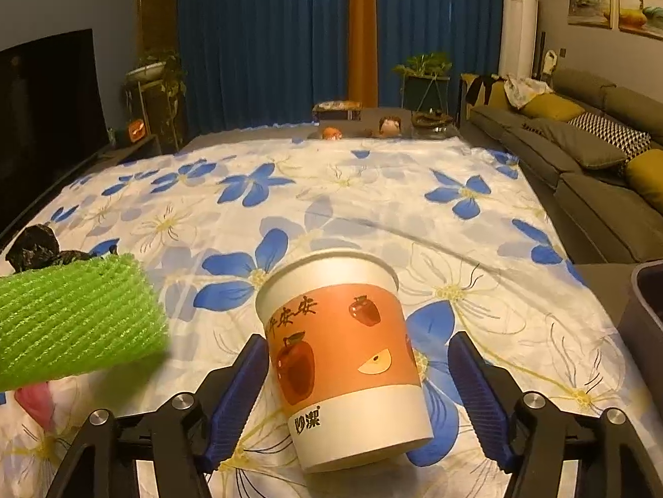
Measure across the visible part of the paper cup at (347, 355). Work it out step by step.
True size ≈ 5.3 cm
Edges: (275, 375), (408, 340)
Size in pixels = √((408 − 275)² + (375 − 340)²) = 138 px
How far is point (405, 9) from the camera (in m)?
2.16
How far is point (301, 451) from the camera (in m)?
0.09
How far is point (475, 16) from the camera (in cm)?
215.3
